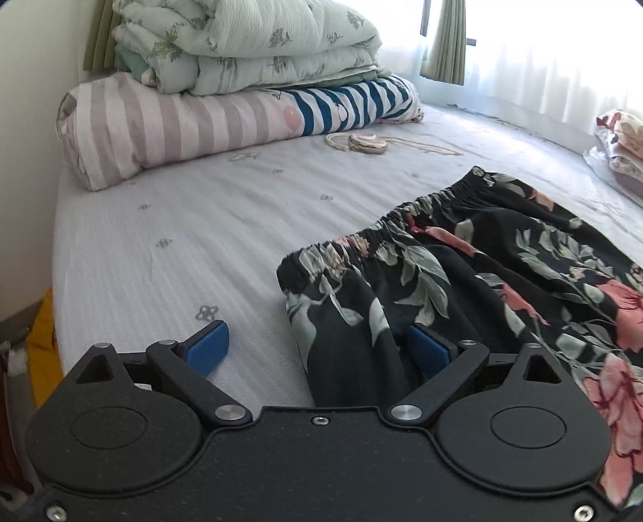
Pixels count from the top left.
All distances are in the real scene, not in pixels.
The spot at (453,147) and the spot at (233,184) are 47.5 centimeters apart.
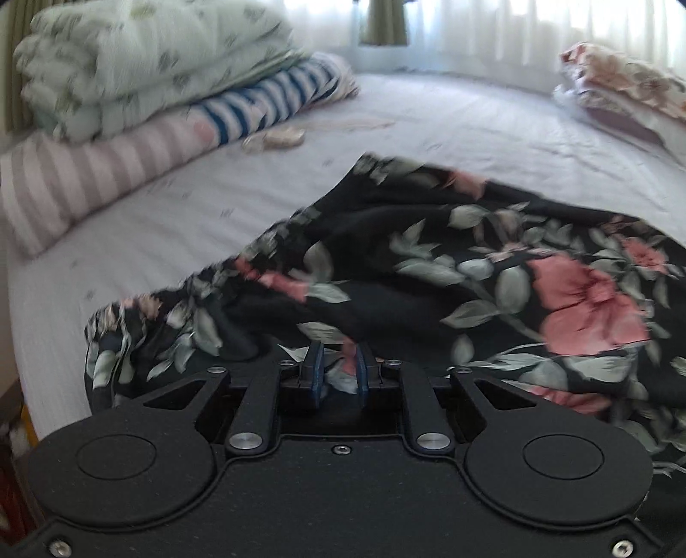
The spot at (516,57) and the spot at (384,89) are 86.0 centimeters apart.
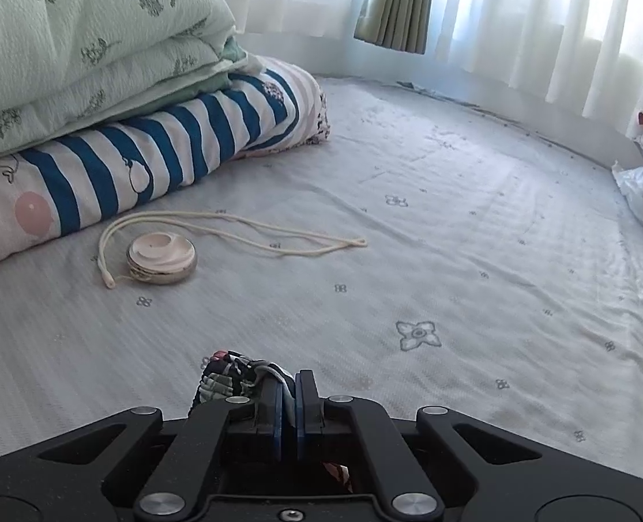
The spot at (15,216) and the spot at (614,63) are 155.2 centimeters apart.
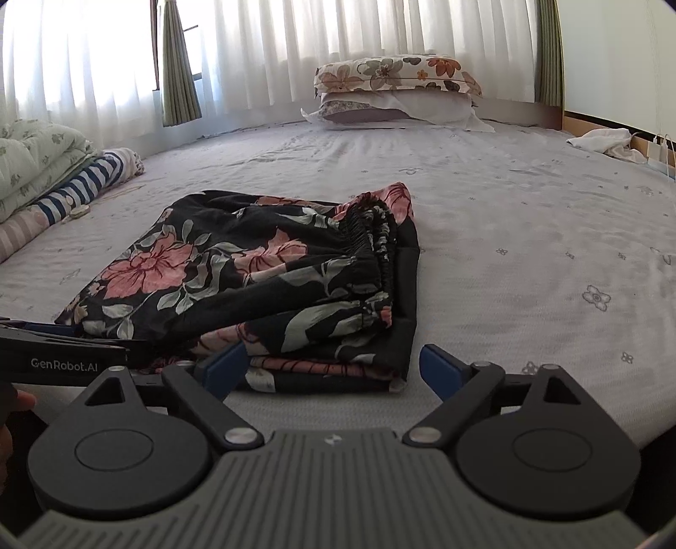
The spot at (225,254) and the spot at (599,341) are 31.0 centimeters apart.
